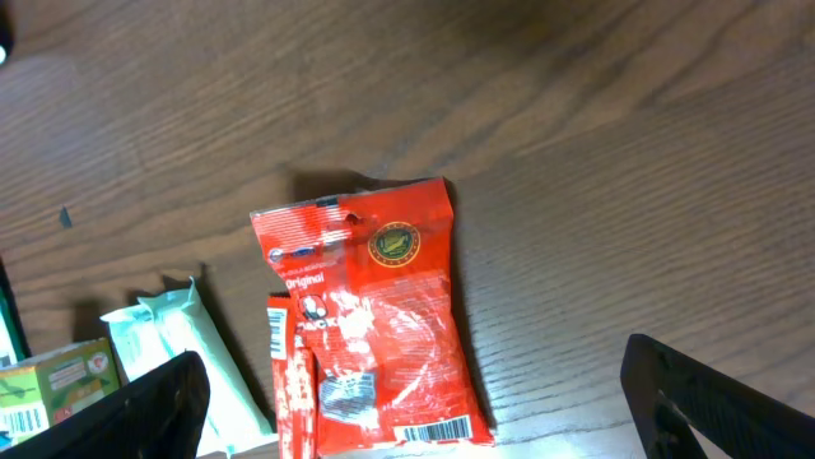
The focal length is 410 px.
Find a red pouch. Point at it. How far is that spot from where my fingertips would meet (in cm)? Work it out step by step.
Where the fingertips would meet: at (402, 379), depth ≈ 9.5 cm
Red pouch: at (293, 357), depth ≈ 27.0 cm
Forward = object depth - fingertip depth = 27.0 - 9.5 = 17.5 cm
Right of the fingertips ≈ -7.2 cm
Down from the fingertips ≈ 5.0 cm
Straight-line distance = sqrt(forward^2 + right^2 + down^2) = sqrt(17.5^2 + (-7.2)^2 + 5.0^2) = 19.6 cm
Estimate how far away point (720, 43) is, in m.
0.208
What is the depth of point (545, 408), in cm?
24.5
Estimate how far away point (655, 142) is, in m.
0.219
